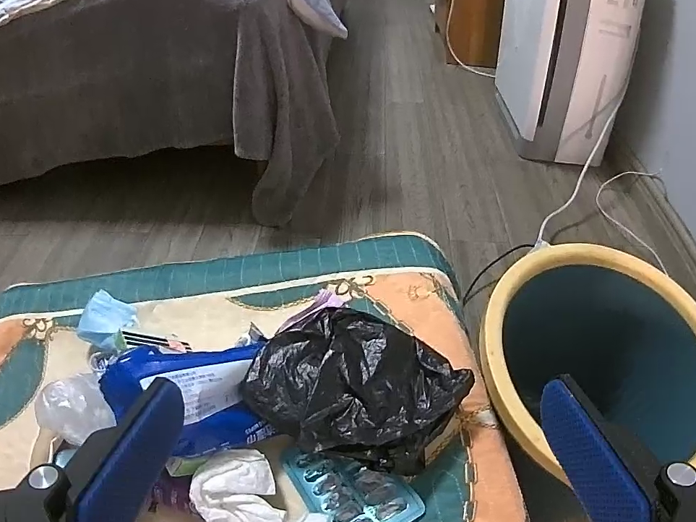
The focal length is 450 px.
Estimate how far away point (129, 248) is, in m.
0.785
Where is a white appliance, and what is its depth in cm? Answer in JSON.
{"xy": [571, 35], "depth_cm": 78.0}
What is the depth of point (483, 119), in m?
1.153
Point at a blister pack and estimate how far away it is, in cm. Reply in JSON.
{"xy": [354, 501], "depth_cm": 26.6}
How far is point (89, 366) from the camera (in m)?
0.343
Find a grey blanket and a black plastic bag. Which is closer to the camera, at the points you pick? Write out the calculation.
Grey blanket: pixel (79, 78), depth ≈ 67.9 cm
Black plastic bag: pixel (361, 385), depth ≈ 28.5 cm
Comparison: 28.5 < 67.9
Closer: black plastic bag
